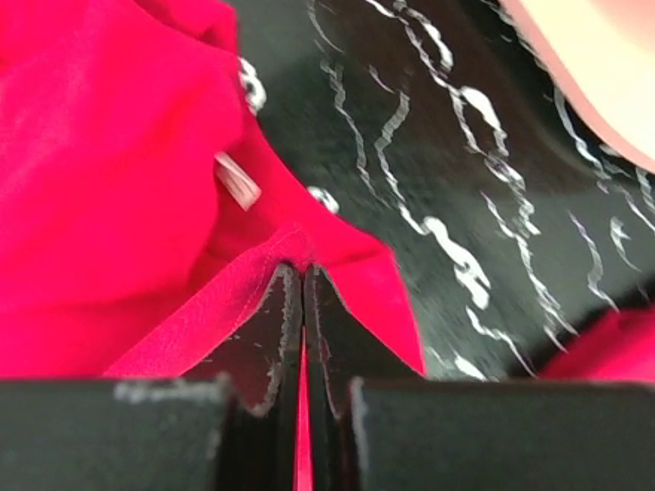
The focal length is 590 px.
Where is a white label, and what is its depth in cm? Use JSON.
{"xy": [246, 191], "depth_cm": 29.2}
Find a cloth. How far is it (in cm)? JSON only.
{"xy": [33, 220], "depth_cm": 27.9}
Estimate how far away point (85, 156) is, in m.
0.273
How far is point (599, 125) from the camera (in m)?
0.290
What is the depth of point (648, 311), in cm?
29.5
